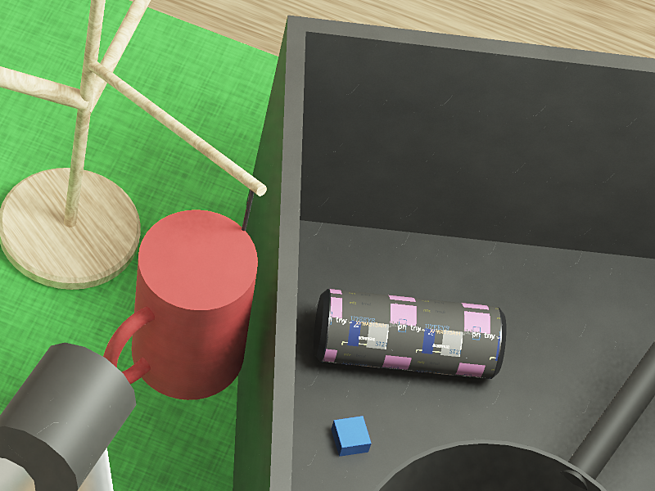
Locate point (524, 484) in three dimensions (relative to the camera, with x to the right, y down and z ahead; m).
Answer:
(0.134, 0.163, 1.725)

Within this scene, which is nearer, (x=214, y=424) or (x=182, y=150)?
(x=214, y=424)

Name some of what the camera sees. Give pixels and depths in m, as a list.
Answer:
- block [350, 436]: 1.799 m
- mug [190, 305]: 1.595 m

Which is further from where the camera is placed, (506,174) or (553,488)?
(506,174)

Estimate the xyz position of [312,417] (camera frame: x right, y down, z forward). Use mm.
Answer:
(-11, 124, 1818)

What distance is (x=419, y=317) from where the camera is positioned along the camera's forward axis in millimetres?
1819

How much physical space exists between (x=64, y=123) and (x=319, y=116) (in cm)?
23.2

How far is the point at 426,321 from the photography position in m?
1.819

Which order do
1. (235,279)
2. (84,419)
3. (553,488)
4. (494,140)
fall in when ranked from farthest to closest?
1. (494,140)
2. (553,488)
3. (235,279)
4. (84,419)

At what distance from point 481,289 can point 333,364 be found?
137mm

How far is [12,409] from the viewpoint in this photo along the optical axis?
1.267 meters

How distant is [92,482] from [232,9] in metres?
1.749

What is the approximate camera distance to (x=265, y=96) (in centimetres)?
198.8

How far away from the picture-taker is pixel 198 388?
1678 mm

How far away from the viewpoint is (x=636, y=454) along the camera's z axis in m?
1.844

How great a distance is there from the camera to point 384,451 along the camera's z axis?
5.943 ft

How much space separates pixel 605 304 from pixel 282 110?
345 mm

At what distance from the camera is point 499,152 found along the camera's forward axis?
1.847 m
